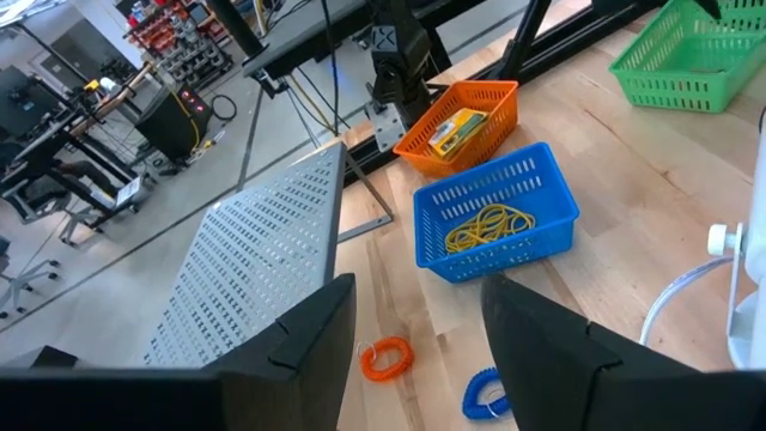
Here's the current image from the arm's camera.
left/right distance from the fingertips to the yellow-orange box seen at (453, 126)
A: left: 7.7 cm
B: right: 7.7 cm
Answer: B: right: 7.7 cm
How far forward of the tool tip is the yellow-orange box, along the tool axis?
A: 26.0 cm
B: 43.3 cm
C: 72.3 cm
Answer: B: 43.3 cm
